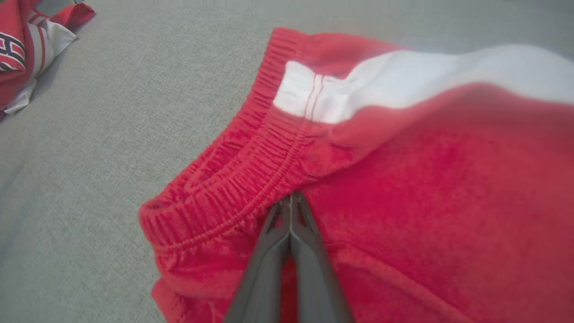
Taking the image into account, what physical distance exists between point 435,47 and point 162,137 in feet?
0.609

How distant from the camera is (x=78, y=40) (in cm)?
25.9

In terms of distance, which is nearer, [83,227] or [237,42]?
[83,227]

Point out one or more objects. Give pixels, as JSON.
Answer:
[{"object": "gathered elastic waistband", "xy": [232, 188]}]

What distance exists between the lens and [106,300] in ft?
0.390

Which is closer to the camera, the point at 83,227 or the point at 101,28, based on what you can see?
the point at 83,227

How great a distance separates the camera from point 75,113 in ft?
0.623

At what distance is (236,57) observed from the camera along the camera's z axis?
6.56 inches

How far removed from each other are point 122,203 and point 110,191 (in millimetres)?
16

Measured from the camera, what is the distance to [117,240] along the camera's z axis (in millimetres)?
129

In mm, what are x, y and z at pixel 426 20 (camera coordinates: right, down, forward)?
(95, -109, 148)

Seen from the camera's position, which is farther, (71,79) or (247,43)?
(71,79)

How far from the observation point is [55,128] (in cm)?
19.0

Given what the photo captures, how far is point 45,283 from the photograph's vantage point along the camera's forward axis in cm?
13.7

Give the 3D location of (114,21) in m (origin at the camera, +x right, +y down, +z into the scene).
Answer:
(-0.210, -0.192, 0.257)

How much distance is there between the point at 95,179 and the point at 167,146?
61 mm

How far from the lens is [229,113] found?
14.4 cm

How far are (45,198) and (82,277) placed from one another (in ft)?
0.270
